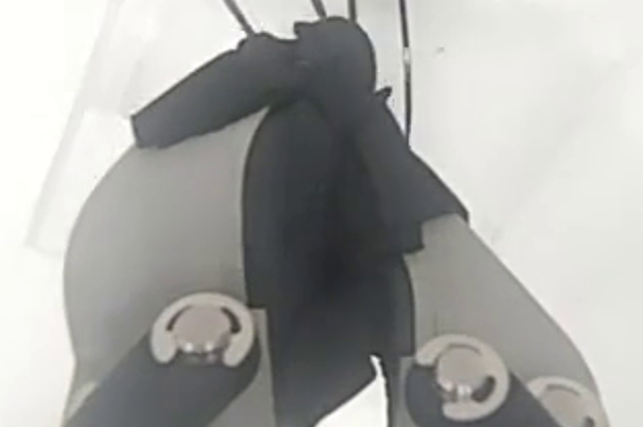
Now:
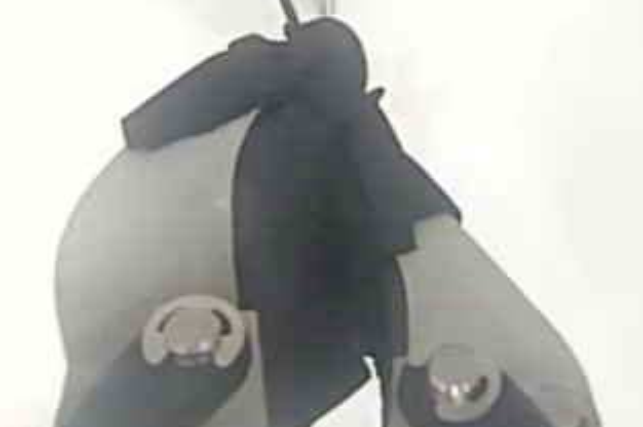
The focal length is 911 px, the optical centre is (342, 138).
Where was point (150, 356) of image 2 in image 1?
moved
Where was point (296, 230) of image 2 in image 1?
moved
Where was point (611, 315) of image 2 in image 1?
out of view
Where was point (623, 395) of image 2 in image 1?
out of view
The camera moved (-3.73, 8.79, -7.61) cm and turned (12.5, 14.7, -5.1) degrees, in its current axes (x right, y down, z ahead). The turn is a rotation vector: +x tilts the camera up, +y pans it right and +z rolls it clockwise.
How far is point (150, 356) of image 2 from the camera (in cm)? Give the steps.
Match in image 1: it moved, so can't triangulate
Estimated depth ≈ 8.8 cm
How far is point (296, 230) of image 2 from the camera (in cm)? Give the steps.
Match in image 1: it moved, so can't triangulate
Estimated depth ≈ 12.0 cm
